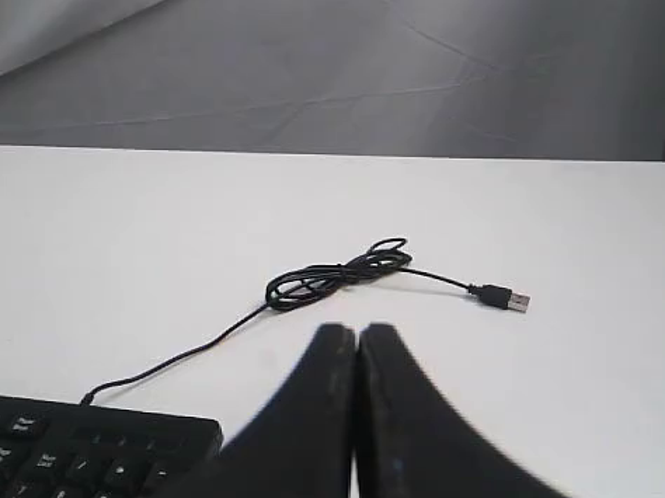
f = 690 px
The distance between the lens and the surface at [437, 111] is 1.146 meters.
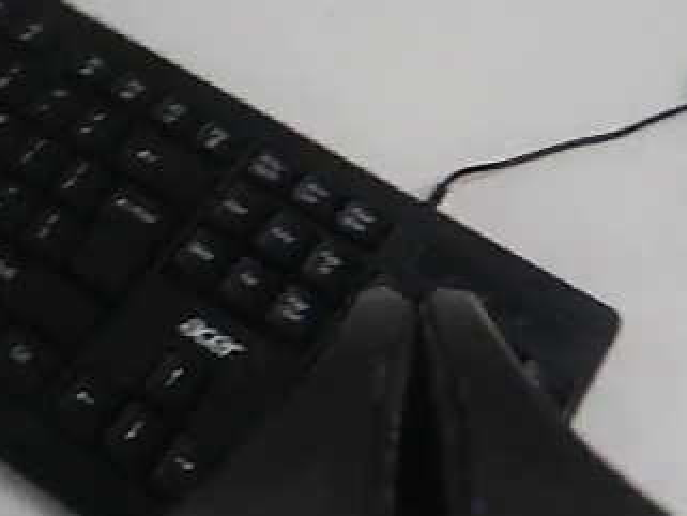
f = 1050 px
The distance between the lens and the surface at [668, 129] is 0.425 meters.
